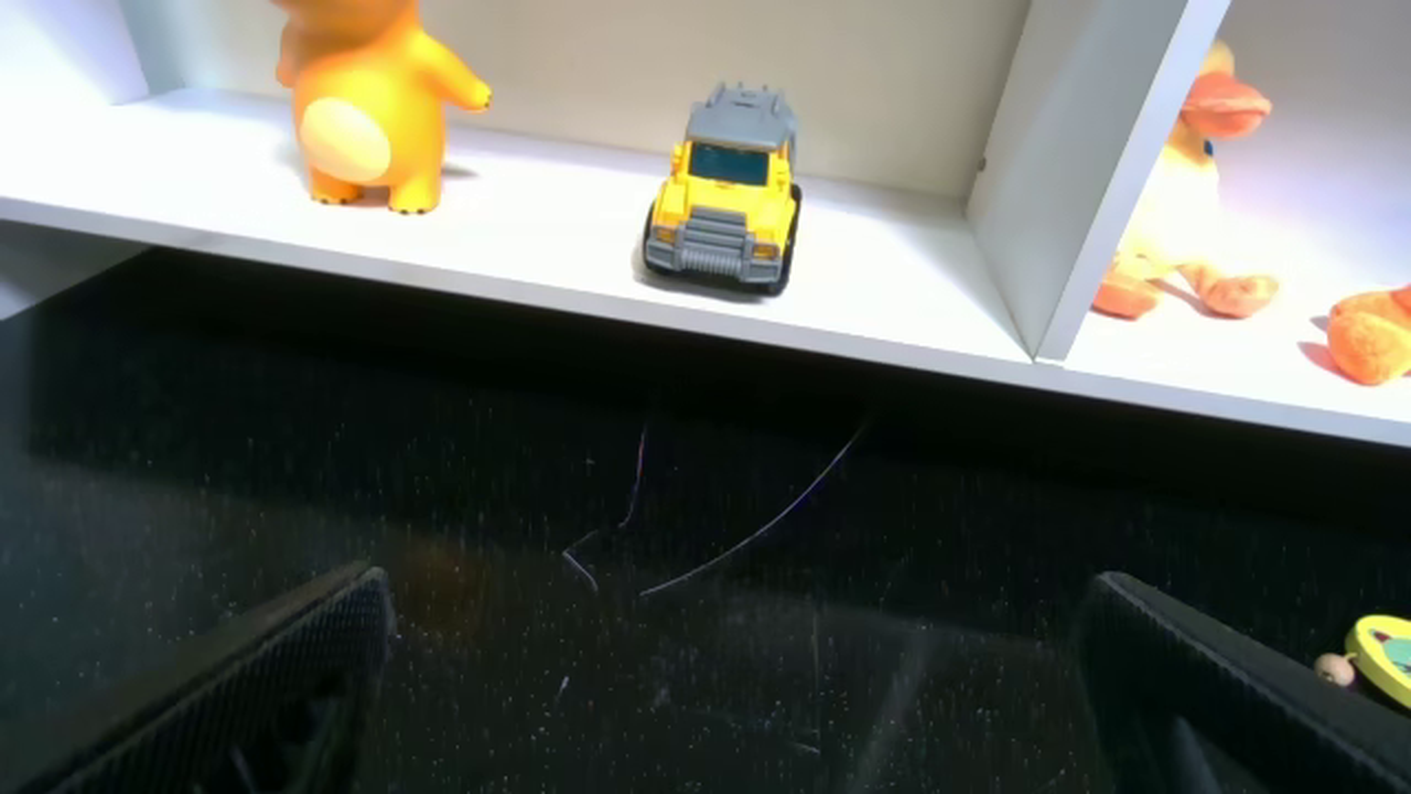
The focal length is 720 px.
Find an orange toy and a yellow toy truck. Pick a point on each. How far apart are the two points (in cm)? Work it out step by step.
Orange toy: pixel (369, 73), depth ≈ 30.6 cm
Yellow toy truck: pixel (722, 219), depth ≈ 28.0 cm
Gap in the image plane ≈ 16.6 cm
Depth gap = 30.6 - 28.0 = 2.6 cm
Straight-line distance = √(gap in the image plane² + depth gap²) = √(16.6² + 2.6²) = 16.8 cm
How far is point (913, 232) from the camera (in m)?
0.39
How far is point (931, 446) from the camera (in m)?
0.39
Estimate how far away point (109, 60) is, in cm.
43.1
